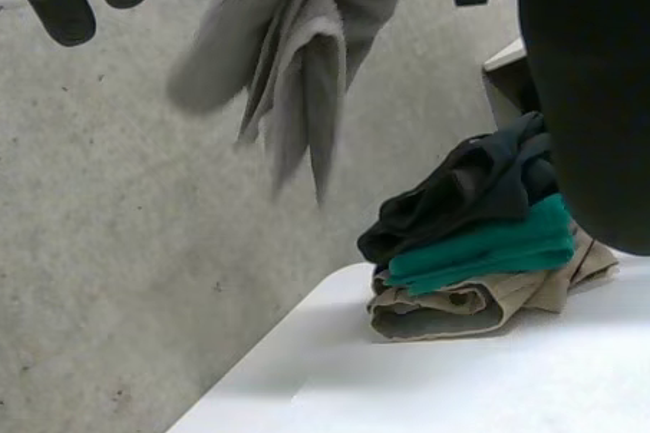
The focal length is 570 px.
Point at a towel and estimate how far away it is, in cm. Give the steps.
Position in the image: (478, 306)
Edge pixels: (372, 316), (613, 256)
Size in pixels = sqrt((613 - 372)^2 + (316 - 256)^2) = 248 px
Actual size: about 25.7 cm
Distance = focal length * actual size / size in pixels = 570 * 25.7 / 248 = 59.1 cm
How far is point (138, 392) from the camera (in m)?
0.69
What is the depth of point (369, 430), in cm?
50.5
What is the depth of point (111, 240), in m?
0.72
